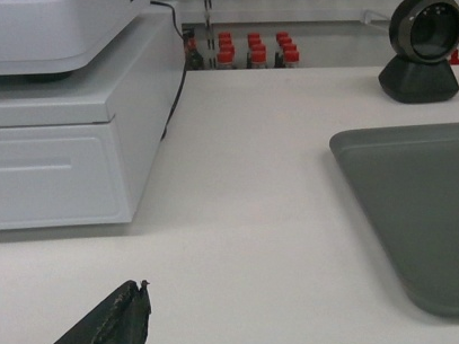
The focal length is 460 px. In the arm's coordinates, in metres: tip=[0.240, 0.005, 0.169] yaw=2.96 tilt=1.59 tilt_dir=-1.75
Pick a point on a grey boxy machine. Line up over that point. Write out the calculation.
Grey boxy machine: at (50, 61)
Where the gripper would land: below the image
Gap right in the image ≈ -0.160 m
Gap up in the image ≈ 0.222 m
Image right, in the arm's axes = (cos(yaw), sin(yaw)) = (cos(2.96), sin(2.96)) = (-0.984, 0.181)
Image up, in the arm's axes = (-sin(yaw), cos(yaw)) = (-0.181, -0.984)
Move = gap right · image right + gap up · image up = -0.160 · (-0.984, 0.181) + 0.222 · (-0.181, -0.984) = (0.117, -0.247) m
Goal = tip + move = (0.240, 0.005) + (0.117, -0.247) = (0.357, -0.242) m
Distance to move = √(0.117² + (-0.247)²) = 0.273 m
Lined up before moving (within 0.02 m)? 0.273 ≥ 0.02, so no
